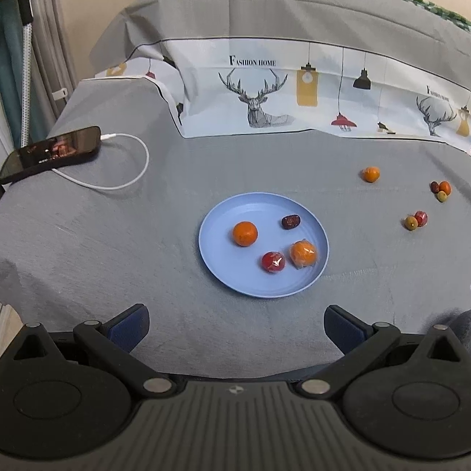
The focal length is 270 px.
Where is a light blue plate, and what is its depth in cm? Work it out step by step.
Position in the image: (225, 275)
Edge pixels: (198, 245), (329, 245)
Size in pixels = 329 - 198 = 131 px
True size ~ 20.0 cm
Distance from the camera = focal length * true size / size in pixels = 270 * 20.0 / 131 = 41.2 cm
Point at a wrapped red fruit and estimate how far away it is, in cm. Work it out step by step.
Position in the image: (272, 262)
Edge pixels: (260, 262), (285, 262)
Size in pixels = 285 - 260 = 25 px
True size ~ 3.6 cm
Distance from the camera = focal length * true size / size in pixels = 270 * 3.6 / 25 = 38.9 cm
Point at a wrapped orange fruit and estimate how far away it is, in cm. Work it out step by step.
Position in the image: (303, 254)
Edge pixels: (300, 240), (306, 266)
Size in pixels = sqrt((306 - 300)**2 + (266 - 240)**2) = 27 px
True size ~ 3.9 cm
Distance from the camera = focal length * true size / size in pixels = 270 * 3.9 / 27 = 39.0 cm
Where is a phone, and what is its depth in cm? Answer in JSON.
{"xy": [50, 153], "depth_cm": 29.0}
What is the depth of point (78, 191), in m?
0.285
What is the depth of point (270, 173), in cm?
53.6
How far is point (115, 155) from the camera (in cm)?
33.8
